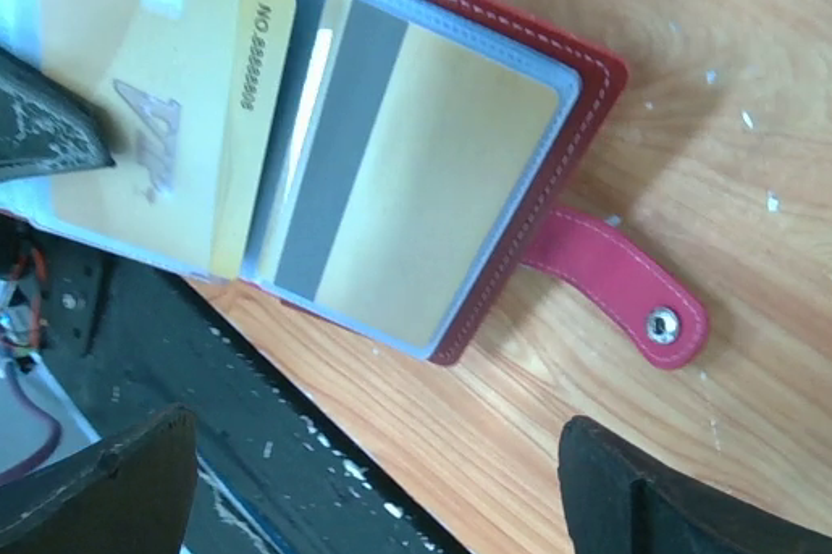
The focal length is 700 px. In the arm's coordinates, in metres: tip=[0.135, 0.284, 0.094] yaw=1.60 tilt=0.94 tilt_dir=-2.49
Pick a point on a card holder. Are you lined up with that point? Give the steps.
Card holder: pixel (441, 99)
Where the gripper would land, going straight down: (552, 363)
Gap right in the image ≈ 0.002 m
Gap up in the image ≈ 0.070 m
Image right, in the arm's axes = (cos(yaw), sin(yaw)) = (cos(1.60), sin(1.60)) = (-0.029, 1.000)
Image up, in the arm's axes = (-sin(yaw), cos(yaw)) = (-1.000, -0.029)
Move = gap right × image right + gap up × image up = 0.002 × (-0.029, 1.000) + 0.070 × (-1.000, -0.029) = (-0.070, 0.000) m
Goal = tip + move = (0.135, 0.284) + (-0.070, 0.000) = (0.065, 0.284) m
Length of the move = √((-0.070)² + 0.000²) = 0.070 m
Lined up (within 0.02 m)? 0.070 ≥ 0.02, so no
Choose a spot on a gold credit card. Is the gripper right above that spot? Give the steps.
Gold credit card: pixel (165, 26)
Where the gripper would land, going straight down: (552, 363)
Gap right in the image ≈ -0.043 m
Gap up in the image ≈ 0.085 m
Image right, in the arm's axes = (cos(yaw), sin(yaw)) = (cos(1.60), sin(1.60)) = (-0.029, 1.000)
Image up, in the arm's axes = (-sin(yaw), cos(yaw)) = (-1.000, -0.029)
Move = gap right × image right + gap up × image up = -0.043 × (-0.029, 1.000) + 0.085 × (-1.000, -0.029) = (-0.084, -0.045) m
Goal = tip + move = (0.135, 0.284) + (-0.084, -0.045) = (0.051, 0.239) m
Length of the move = √((-0.084)² + (-0.045)²) = 0.095 m
Lined up (within 0.02 m)? 0.095 ≥ 0.02, so no
